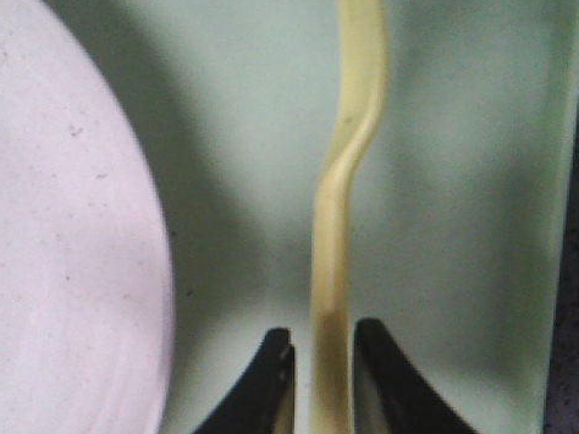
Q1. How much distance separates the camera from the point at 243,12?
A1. About 0.162m

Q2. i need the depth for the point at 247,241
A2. About 0.167m

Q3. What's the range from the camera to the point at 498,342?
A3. About 0.163m

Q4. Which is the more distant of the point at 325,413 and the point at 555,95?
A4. The point at 555,95

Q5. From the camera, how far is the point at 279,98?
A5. About 0.163m

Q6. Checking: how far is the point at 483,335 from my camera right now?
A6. About 0.163m

